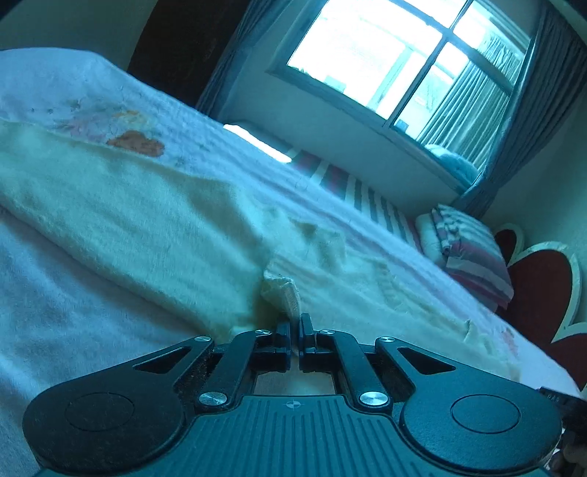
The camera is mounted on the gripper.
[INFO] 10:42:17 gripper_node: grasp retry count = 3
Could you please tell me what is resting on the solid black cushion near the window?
The cushion near the window is striped, not solid black, and nothing is clearly resting on it.
Judging by depth only, is the point at (x=379, y=94) nearer to the viewer than the point at (x=196, y=160)? (Y/N)
N.
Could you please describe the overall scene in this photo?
A dark two-fingered gripper reaches over a bed or similar surface covered in pale bluish fabric and is pinching a piece of light cloth. Behind it are a bright window, a striped cushion and what looks like a dark wooden chair or headboard. Part of another dark device shows at the right edge.
Which is closer to the camera if you compare the point at (x=146, y=217) and the point at (x=387, y=99)?
point at (x=146, y=217)
I'm trying to tell which is farther from the camera, the point at (x=118, y=317) or the point at (x=394, y=32).
point at (x=394, y=32)
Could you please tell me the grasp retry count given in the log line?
3 retries
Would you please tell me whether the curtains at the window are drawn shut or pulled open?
Pulled open
